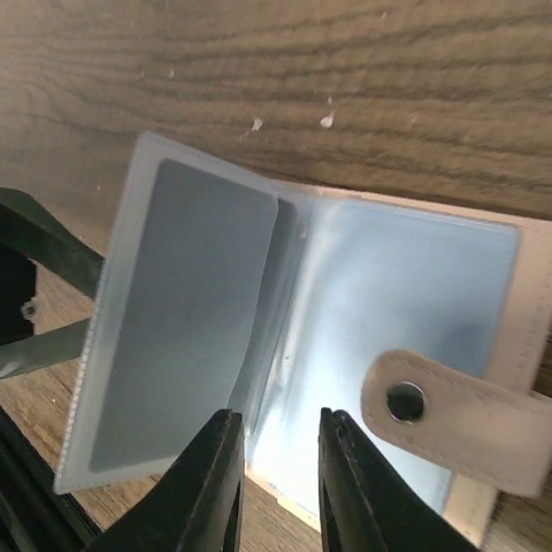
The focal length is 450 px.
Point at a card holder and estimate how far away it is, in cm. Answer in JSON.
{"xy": [254, 293], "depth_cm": 15.1}
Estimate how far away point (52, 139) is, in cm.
28.4
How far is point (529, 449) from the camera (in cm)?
10.0
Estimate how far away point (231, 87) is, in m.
0.190
